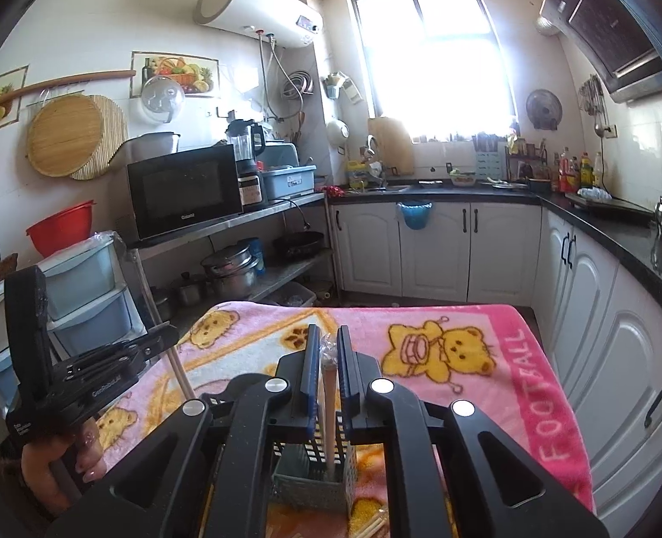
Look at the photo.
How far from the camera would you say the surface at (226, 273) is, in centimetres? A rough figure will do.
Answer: I'd estimate 102 centimetres.
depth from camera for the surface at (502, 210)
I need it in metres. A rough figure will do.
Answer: About 1.14 metres from the camera.
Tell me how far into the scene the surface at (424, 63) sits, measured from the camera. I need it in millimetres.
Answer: Somewhere near 1506 millimetres.
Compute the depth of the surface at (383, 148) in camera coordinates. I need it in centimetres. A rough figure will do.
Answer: Looks like 179 centimetres.
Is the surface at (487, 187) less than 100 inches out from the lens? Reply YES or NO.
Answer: YES
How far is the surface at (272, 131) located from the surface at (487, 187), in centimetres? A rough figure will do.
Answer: That's roughly 146 centimetres.
